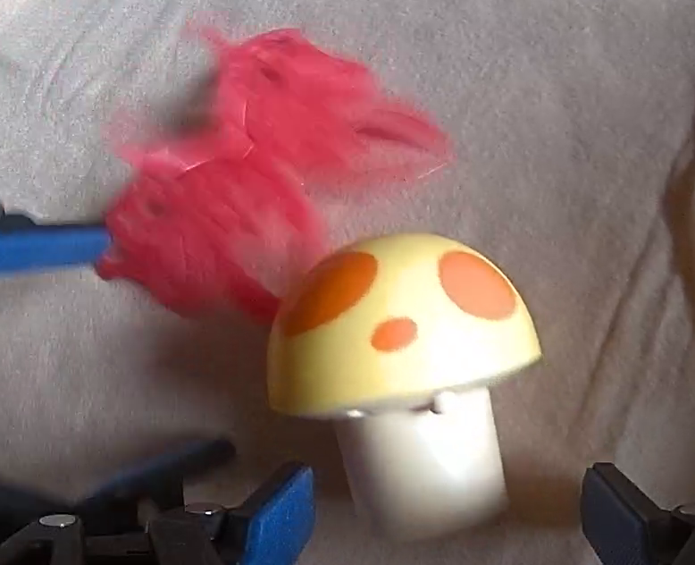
[request] Compare the mushroom toy at 406,338 with the blurred butterfly cutout at 256,169: which one is closer to the camera?
[reply] the mushroom toy
[request] How far into the scene is the tan blanket at 623,33, counting from the camera, in meters?
[reply] 0.21 metres
[request] Compute the depth of the spot at 194,117 in camera coordinates. (Unit: meters)
[reply] 0.27 metres
[request] What distance is the spot at 655,432 from the camera at, in meters?
[reply] 0.15 metres
